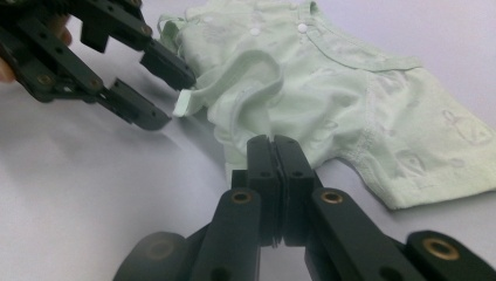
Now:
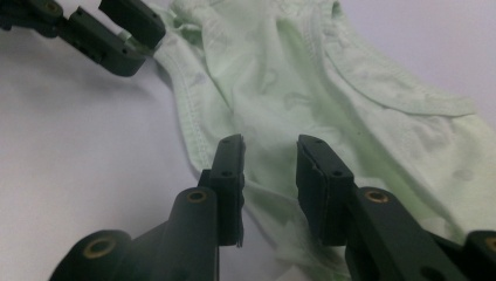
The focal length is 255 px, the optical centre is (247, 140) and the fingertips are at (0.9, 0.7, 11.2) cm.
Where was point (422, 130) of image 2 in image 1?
[384, 80]
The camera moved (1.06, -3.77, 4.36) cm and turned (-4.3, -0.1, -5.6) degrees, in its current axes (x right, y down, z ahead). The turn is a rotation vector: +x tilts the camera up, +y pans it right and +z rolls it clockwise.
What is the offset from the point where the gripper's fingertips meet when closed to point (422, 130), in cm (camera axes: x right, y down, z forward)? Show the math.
In image 1: (384, 80)
Lens distortion: small
With the camera's turn undone = (384, 80) rotated by (4.3, 0.1, 5.6) degrees = (393, 73)
Shift in y = 73 - 130 = -57 px
Pixels from centre = 73 - 140 = -67 px
Depth = (focal length * move down - pixels from centre * move ahead) / shift = (255 * (-3.77) - (-67) * 4.36) / (-57) = (-961.35 - (-292.12)) / (-57) = -669.23 / (-57) = 11.7 cm
Right of the camera = (x - centre x) * depth / focal length = (422 - 247) * 11.7 / 255 = 8.0 cm
Down from the camera = (y - centre y) * depth / focal length = (130 - 140) * 11.7 / 255 = -0.5 cm
Offset = (right, down, depth) - fingertips = (8.0, -0.5, 11.7) - (0.9, 0.7, 11.2) = (7.1, -1.2, 0.5) cm
Would closing now pinch that exact spot? no
